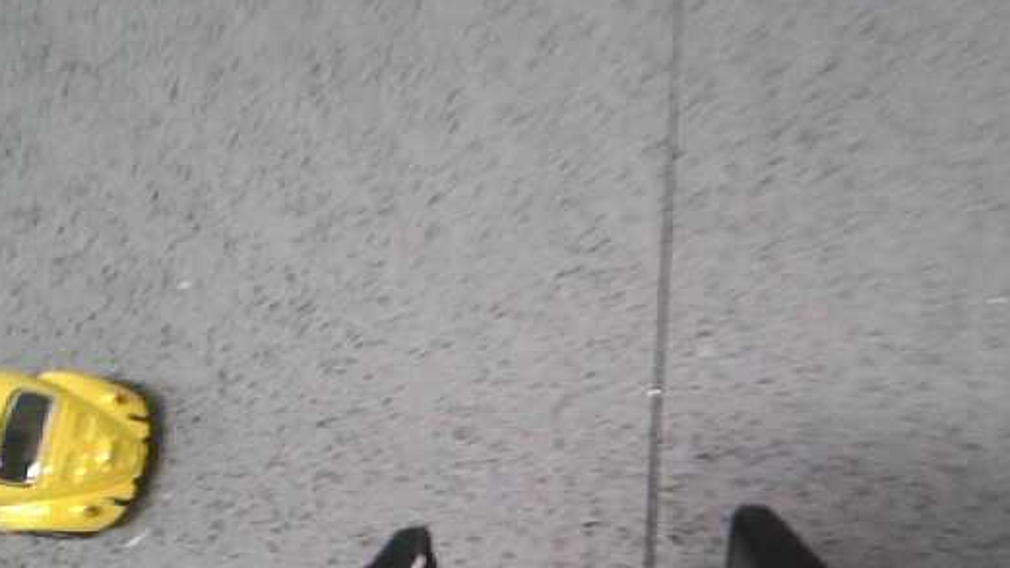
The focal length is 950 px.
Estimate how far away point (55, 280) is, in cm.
31.6
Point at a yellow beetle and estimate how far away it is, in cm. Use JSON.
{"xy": [51, 442], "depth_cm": 26.4}
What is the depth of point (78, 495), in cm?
26.5
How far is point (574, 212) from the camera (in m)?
0.303
